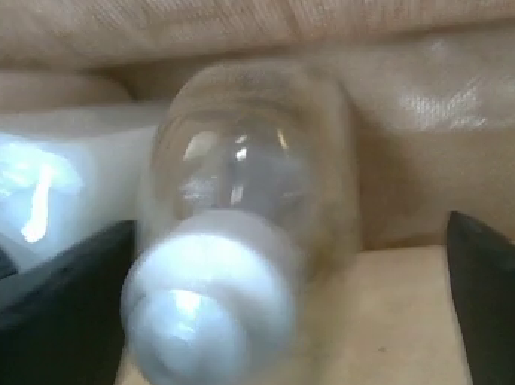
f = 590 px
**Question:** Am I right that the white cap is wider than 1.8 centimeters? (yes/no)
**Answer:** yes

